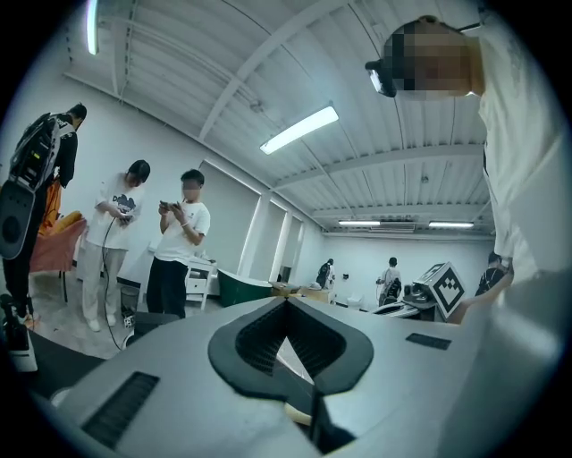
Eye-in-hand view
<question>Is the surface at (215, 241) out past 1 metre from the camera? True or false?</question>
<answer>True.</answer>
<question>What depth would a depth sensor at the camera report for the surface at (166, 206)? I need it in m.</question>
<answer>0.87</answer>
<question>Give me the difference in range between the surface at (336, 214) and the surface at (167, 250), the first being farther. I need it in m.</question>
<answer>3.02</answer>
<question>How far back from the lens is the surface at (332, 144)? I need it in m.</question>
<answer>1.89</answer>
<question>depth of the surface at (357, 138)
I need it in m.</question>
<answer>1.63</answer>
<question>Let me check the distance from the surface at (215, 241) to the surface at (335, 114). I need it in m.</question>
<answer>2.94</answer>
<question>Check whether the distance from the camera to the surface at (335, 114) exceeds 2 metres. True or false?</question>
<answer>False.</answer>
